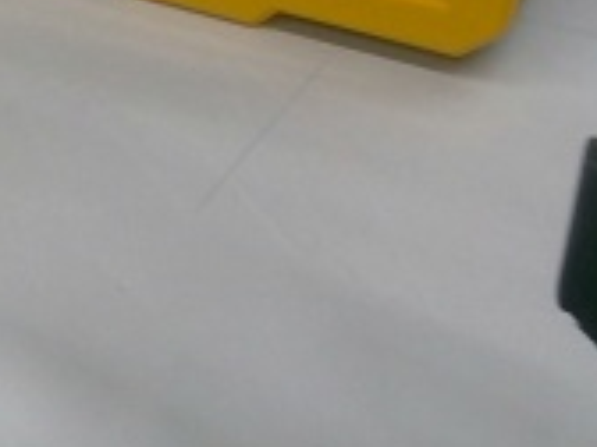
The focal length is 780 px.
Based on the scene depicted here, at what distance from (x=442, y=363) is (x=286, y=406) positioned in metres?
0.034

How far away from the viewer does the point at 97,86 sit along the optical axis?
22.9 cm

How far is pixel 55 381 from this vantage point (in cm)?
15.5

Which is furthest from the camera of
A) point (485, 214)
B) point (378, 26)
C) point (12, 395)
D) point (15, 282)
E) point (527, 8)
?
point (527, 8)

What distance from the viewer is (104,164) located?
0.203m

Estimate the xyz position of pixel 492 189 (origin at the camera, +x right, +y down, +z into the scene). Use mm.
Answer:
(48, -9, 206)

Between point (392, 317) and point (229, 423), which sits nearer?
point (229, 423)

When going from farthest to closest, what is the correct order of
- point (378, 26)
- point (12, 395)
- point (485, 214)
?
point (378, 26) > point (485, 214) > point (12, 395)

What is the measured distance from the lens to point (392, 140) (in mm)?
218

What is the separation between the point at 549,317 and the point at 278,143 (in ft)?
0.266

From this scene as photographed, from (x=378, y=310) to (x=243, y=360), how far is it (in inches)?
1.27

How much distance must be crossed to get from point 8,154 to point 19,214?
0.082ft

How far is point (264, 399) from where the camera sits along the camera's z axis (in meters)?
0.157

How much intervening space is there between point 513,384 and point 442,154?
0.236 ft

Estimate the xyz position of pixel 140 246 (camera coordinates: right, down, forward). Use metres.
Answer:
(-0.038, 0.006, 0.183)

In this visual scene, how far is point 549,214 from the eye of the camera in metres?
0.200

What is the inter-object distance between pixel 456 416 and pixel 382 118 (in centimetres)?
9.5

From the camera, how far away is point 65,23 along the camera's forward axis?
0.254m

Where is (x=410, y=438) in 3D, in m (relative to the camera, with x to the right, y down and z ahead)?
(0.020, 0.040, 0.154)

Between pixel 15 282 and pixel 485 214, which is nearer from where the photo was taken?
pixel 15 282

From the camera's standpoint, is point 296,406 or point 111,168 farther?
point 111,168

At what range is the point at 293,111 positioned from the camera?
226mm

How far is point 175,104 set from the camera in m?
0.224
